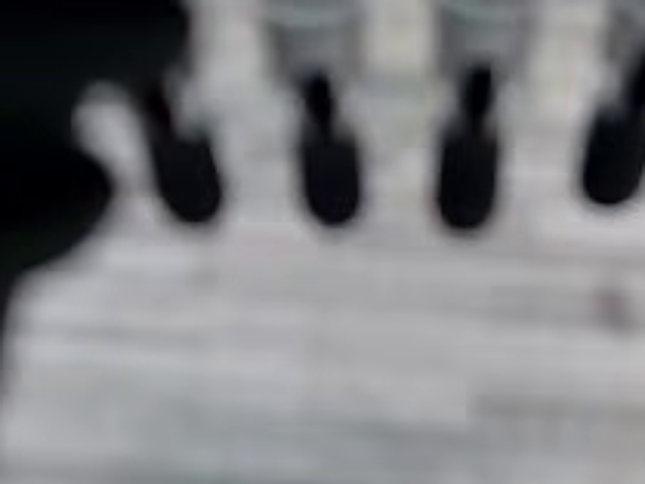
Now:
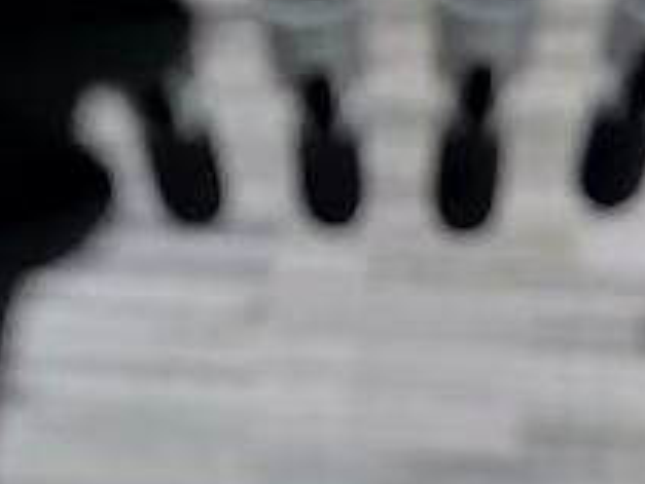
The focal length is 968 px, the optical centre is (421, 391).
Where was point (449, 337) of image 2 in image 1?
[403, 307]
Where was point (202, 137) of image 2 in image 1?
on the gripper
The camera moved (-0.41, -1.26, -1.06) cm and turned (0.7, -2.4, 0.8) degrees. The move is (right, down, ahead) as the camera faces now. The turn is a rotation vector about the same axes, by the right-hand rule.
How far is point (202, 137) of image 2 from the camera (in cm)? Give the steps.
Same point in image 1: it moves with the camera, so can't triangulate
Depth ≈ 17.0 cm
